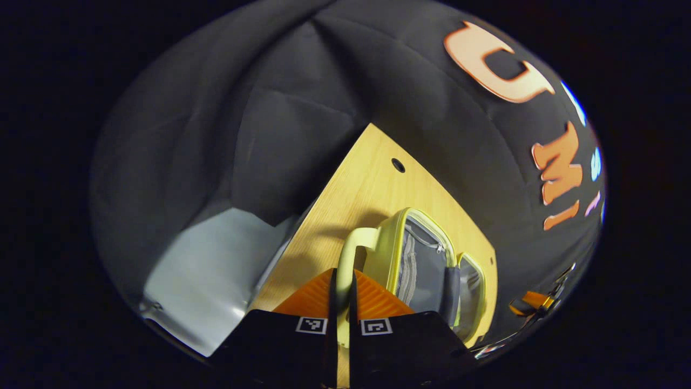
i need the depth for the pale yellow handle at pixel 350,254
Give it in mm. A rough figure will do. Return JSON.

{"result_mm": 143}

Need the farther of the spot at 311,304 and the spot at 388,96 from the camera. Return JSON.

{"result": "spot at 388,96"}

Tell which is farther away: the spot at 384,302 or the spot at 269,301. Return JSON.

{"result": "spot at 269,301"}

